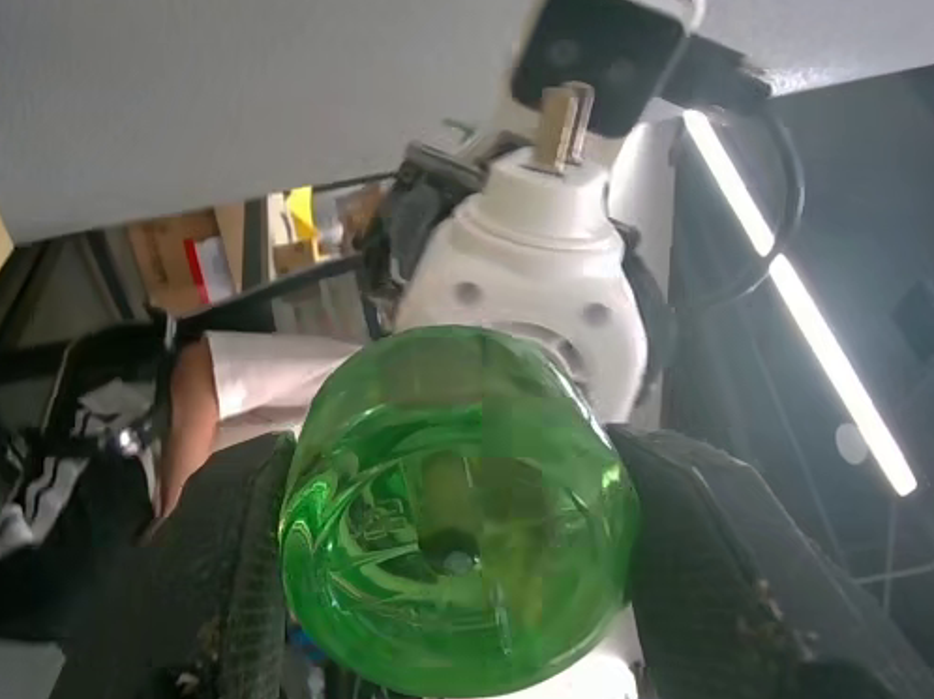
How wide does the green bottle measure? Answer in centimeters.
4.0

